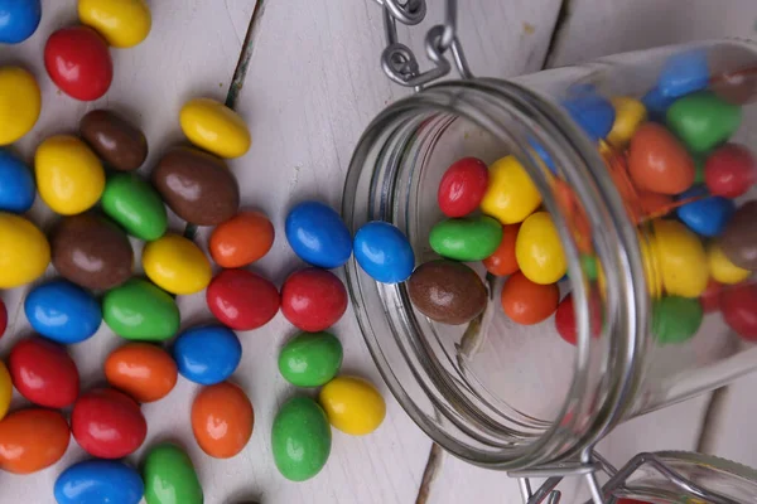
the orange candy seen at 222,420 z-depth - 28.4cm
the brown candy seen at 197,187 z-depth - 27.3cm
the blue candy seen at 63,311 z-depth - 27.0cm
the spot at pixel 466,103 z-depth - 24.8cm
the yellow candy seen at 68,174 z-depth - 26.2cm
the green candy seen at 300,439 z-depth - 28.9cm
